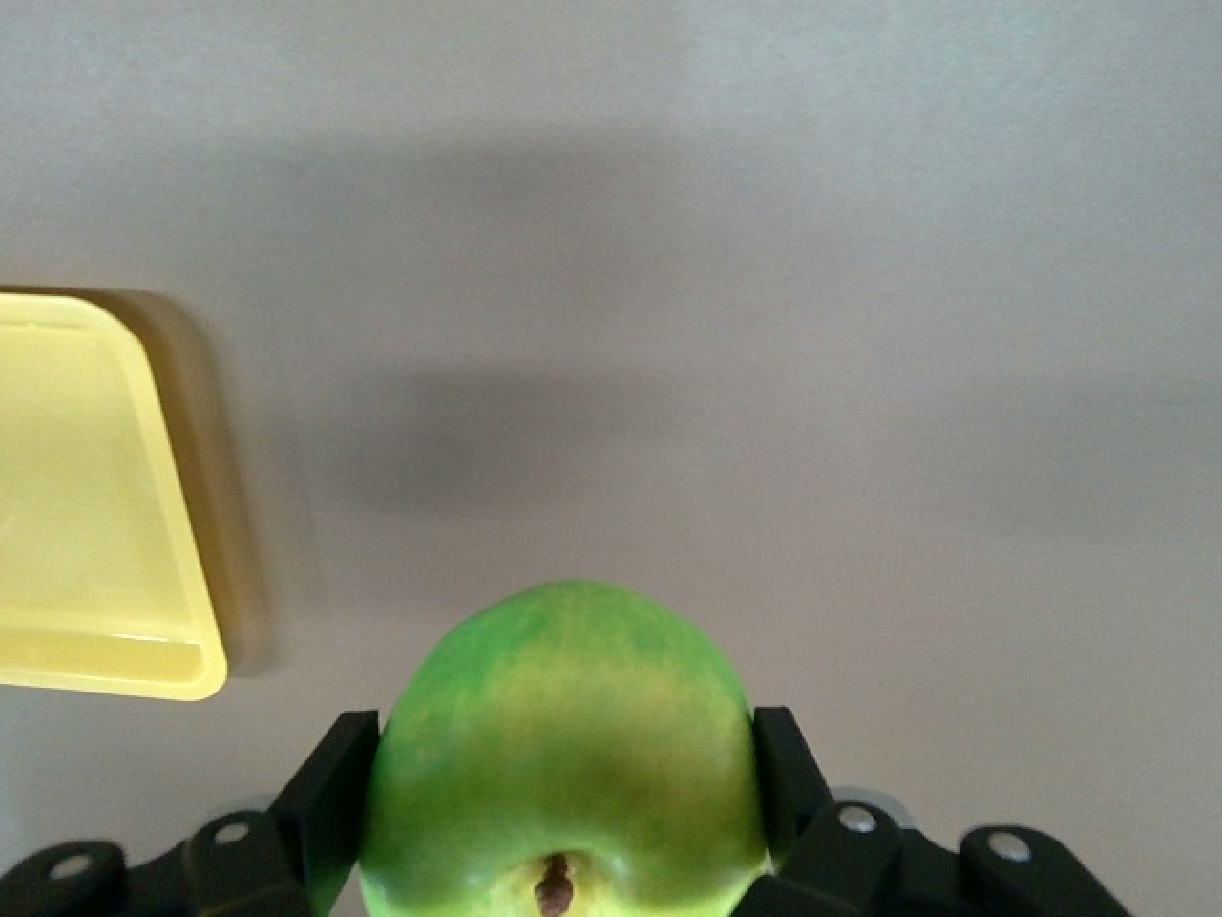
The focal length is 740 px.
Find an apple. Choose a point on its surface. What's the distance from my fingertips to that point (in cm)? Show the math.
Where the fingertips would meet: at (566, 730), depth ≈ 16.4 cm
Apple: at (566, 759), depth ≈ 12.0 cm
Ahead = object depth - fingertip depth = 12.0 - 16.4 = -4.4 cm
Right of the fingertips ≈ 0.3 cm
Down from the fingertips ≈ -1.1 cm
Straight-line distance = √(ahead² + right² + down²) = √((-4.4)² + 0.3² + (-1.1)²) = 4.5 cm
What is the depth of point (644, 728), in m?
0.123
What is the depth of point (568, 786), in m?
0.119
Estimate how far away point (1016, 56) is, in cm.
30.4
